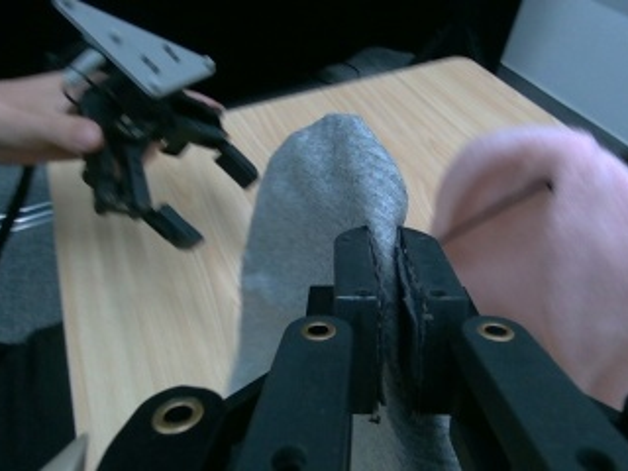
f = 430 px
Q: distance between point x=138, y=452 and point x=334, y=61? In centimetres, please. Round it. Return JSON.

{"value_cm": 171}

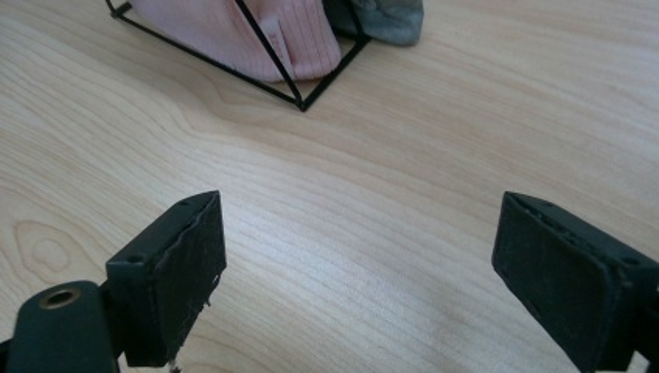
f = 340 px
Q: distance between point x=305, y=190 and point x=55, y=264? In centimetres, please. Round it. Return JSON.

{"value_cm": 13}

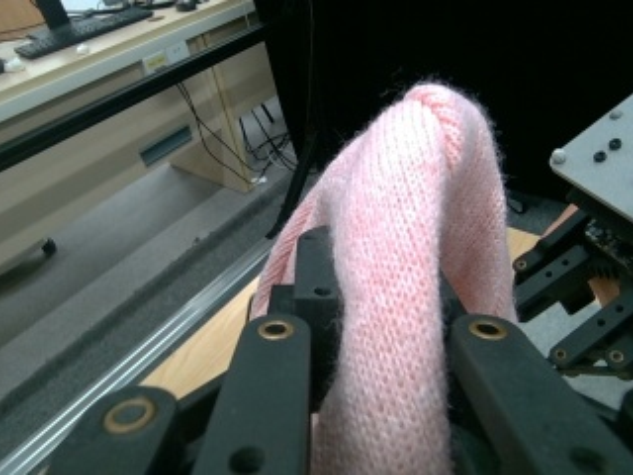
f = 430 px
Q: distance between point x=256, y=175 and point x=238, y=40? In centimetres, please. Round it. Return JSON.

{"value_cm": 78}

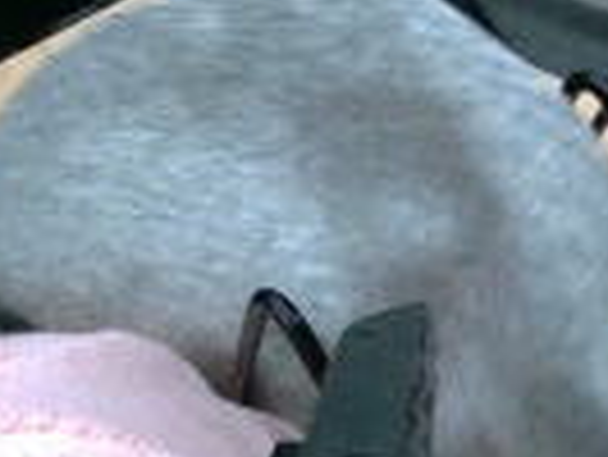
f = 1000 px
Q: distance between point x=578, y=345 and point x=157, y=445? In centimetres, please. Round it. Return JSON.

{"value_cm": 4}

